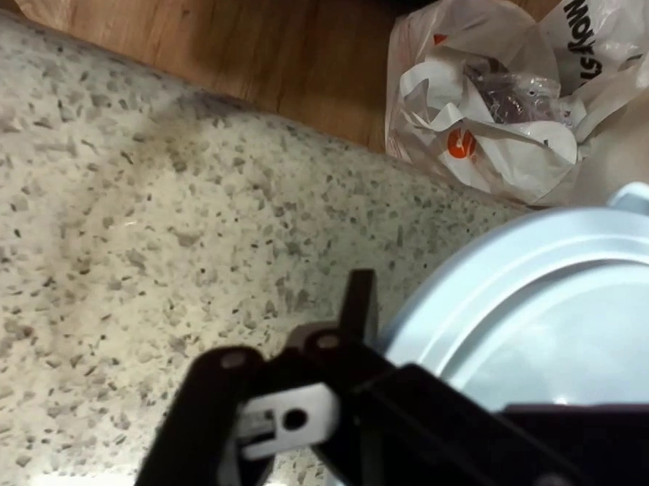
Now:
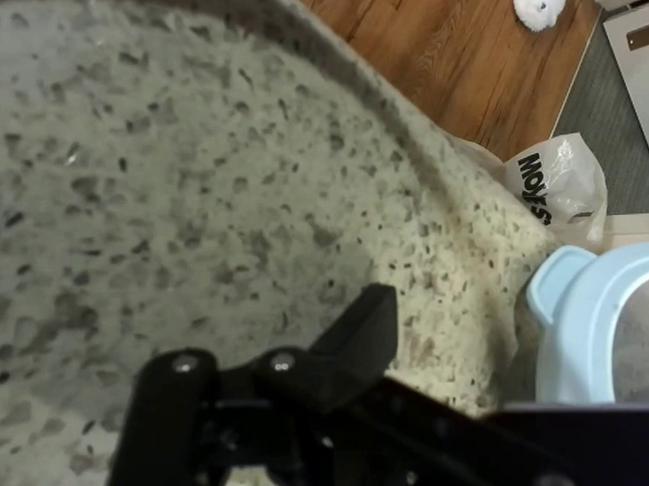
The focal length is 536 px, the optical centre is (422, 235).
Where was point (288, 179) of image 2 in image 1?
[147, 205]
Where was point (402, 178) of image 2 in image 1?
[250, 175]
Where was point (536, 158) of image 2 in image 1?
[582, 1]
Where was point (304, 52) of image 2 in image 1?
[134, 105]
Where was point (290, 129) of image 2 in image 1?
[139, 168]
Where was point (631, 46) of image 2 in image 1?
out of view
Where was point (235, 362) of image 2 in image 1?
on the gripper
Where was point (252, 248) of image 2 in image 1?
[132, 260]
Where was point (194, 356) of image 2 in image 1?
on the gripper
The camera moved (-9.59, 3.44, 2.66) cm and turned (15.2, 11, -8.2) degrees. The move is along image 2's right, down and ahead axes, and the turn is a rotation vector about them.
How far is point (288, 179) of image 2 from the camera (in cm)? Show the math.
In image 1: (147, 205)
Lens distortion: small
With the camera's turn undone = (147, 205) rotated by (-15.2, -11, 8.2) degrees = (-6, 301)
Disparity in x = -6 - 288 = -294 px
Pixels from centre = -6 - 422 = -428 px
Depth = (focal length * move right - pixels from centre * move ahead) / disparity = (536 * (-9.59) - (-428) * 2.66) / (-294) = (-5140.24 - (-1138.48)) / (-294) = -4001.76 / (-294) = 13.6 cm
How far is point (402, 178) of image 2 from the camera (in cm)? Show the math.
In image 1: (250, 175)
Lens distortion: small
With the camera's turn undone = (250, 175) rotated by (-15.2, -11, 8.2) degrees = (128, 285)
Disparity in x = 128 - 402 = -274 px
Pixels from centre = 128 - 422 = -294 px
Depth = (focal length * move right - pixels from centre * move ahead) / disparity = (536 * (-9.59) - (-294) * 2.66) / (-274) = (-5140.24 - (-782.04)) / (-274) = -4358.2 / (-274) = 15.9 cm
